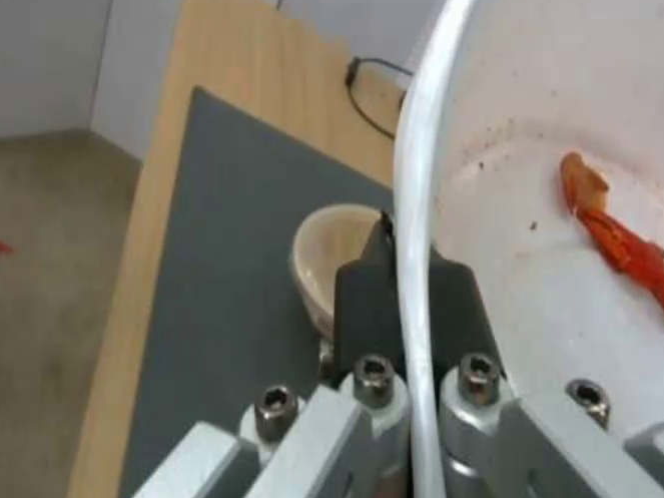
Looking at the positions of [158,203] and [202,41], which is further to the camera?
[202,41]

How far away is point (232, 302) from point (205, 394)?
9.5 centimetres

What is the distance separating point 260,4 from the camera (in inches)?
35.80

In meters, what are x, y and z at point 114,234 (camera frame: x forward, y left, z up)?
(1.392, 0.611, 0.029)

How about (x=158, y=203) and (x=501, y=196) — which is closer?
(x=501, y=196)

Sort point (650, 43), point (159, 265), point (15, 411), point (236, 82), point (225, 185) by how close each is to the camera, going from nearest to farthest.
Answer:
point (650, 43) → point (159, 265) → point (225, 185) → point (236, 82) → point (15, 411)

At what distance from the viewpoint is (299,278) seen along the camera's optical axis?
534 millimetres

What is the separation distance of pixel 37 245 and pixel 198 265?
0.93m

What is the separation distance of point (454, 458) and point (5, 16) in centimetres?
143.8

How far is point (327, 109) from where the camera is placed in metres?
0.84

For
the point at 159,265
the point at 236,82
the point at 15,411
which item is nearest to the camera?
the point at 159,265

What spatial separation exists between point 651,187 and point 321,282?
1.324 feet

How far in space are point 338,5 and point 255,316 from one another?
1.00 m

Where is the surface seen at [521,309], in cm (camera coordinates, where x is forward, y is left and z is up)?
(18.7, -7.4, -1.8)

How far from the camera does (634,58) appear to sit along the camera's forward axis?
0.604 feet

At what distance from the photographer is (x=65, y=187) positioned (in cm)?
139.3

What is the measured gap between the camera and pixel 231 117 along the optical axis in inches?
27.89

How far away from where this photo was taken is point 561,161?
0.20m

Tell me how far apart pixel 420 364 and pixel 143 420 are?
0.40 metres

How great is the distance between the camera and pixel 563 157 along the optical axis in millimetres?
199

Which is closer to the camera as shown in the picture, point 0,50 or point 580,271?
point 580,271

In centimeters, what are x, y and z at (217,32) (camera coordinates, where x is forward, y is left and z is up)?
(79.4, 18.4, 26.2)

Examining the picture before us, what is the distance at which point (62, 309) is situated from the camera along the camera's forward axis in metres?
1.22
